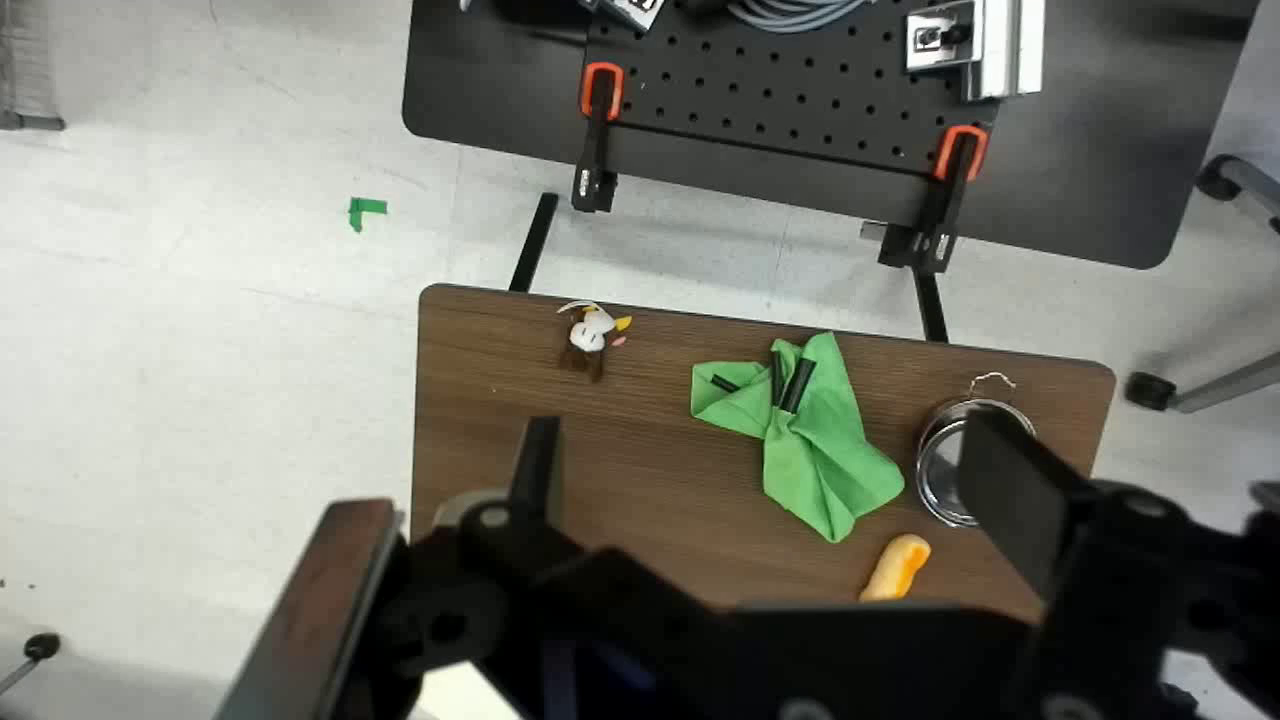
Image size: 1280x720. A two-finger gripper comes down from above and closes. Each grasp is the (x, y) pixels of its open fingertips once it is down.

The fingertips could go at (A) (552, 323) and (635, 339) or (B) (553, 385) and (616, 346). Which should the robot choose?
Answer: A

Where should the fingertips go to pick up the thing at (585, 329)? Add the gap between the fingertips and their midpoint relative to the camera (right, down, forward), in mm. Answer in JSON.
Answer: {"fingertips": [[573, 309], [613, 354]], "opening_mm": 55, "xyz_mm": [-44, -28, 676]}

